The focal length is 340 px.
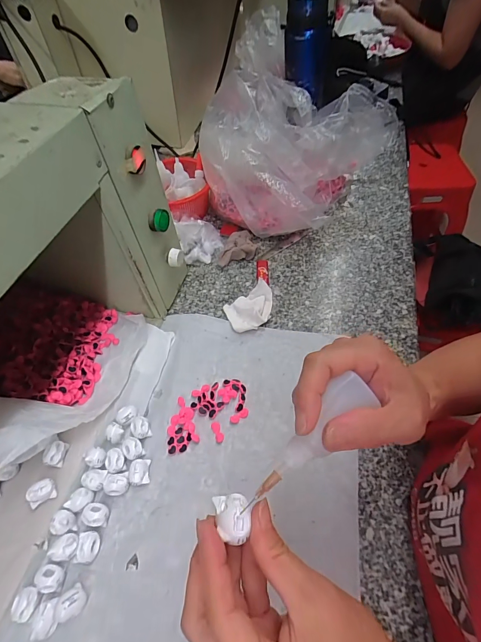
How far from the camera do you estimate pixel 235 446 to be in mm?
393

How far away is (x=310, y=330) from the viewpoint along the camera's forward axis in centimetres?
48.1

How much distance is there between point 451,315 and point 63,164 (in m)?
0.713

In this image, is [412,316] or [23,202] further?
[412,316]

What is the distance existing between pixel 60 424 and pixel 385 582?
1.146 ft

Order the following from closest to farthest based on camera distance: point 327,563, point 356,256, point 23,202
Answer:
point 23,202
point 327,563
point 356,256

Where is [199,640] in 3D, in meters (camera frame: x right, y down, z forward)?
(-0.020, 0.159, 0.173)

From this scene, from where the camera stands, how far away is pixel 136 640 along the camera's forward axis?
0.989 ft

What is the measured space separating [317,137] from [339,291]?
0.235 metres

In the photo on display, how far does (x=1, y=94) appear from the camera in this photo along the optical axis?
1201mm

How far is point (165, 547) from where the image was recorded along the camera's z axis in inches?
13.34

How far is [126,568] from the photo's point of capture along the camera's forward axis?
1.082 feet

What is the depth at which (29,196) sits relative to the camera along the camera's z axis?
25.3 cm

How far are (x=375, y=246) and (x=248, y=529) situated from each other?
50.0 cm

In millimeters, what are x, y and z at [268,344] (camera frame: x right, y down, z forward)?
(40, 31, 472)

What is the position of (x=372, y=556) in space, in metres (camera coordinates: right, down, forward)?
(0.126, 0.223, 0.326)

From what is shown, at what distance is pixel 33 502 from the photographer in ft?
1.156

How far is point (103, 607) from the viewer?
31.8 centimetres

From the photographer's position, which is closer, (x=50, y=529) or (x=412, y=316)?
(x=50, y=529)

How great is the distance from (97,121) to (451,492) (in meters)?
0.422

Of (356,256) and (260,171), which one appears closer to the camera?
(260,171)

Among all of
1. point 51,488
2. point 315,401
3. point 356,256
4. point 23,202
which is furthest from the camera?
point 356,256

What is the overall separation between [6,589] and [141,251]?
359mm
